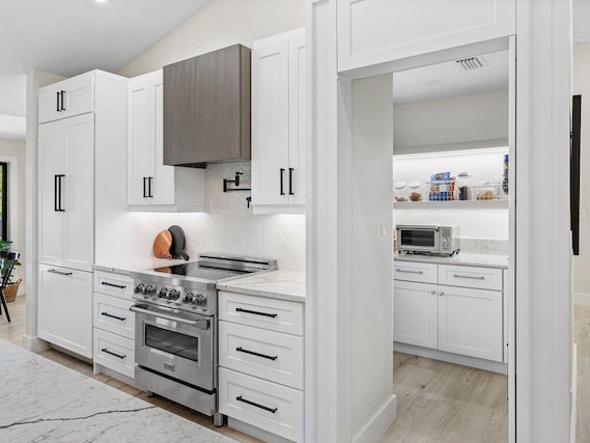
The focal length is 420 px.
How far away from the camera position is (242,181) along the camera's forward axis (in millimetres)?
3279

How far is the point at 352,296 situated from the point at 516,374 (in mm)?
810

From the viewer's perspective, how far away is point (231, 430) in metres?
2.54

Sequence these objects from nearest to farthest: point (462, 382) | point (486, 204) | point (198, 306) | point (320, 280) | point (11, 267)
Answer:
point (320, 280) < point (198, 306) < point (462, 382) < point (486, 204) < point (11, 267)

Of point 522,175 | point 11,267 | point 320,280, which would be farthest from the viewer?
point 11,267

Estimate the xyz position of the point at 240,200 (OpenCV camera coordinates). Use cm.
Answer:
(-44, -17, 332)

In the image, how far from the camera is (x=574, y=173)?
2.13 meters

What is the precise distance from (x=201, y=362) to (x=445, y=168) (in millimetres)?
3120

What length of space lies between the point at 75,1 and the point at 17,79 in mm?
1285

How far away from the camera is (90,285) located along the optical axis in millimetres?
3318

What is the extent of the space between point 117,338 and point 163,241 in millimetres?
906

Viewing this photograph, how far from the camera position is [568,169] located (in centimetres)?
152

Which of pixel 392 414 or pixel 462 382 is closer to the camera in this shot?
pixel 392 414

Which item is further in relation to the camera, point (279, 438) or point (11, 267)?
point (11, 267)

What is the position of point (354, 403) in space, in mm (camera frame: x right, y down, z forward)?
(315, 970, 2232)

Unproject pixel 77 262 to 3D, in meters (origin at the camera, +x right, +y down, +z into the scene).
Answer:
(-1.81, 0.35, 3.40)

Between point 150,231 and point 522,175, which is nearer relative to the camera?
point 522,175

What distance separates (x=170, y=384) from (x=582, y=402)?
272 cm

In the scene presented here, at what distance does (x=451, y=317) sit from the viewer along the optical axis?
11.7 feet

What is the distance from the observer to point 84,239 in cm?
336

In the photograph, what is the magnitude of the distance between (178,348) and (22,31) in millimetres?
2774

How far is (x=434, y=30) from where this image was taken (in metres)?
1.73

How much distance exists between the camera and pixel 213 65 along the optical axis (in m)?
2.78
